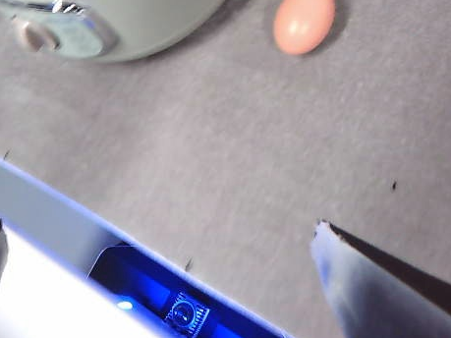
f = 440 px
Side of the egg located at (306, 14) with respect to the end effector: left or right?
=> Right
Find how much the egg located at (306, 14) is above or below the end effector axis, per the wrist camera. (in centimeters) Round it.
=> Up: 4 cm
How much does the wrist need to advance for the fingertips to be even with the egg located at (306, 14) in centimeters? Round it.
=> 24 cm
